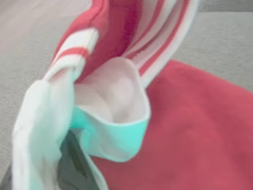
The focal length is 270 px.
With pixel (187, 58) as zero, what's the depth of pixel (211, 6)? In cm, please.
approx. 21.8cm

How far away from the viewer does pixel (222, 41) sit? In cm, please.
approx. 27.9cm

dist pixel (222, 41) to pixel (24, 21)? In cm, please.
approx. 140.0cm

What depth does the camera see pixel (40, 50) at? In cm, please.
approx. 36.6cm

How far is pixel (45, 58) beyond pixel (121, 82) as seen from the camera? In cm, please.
approx. 23.1cm

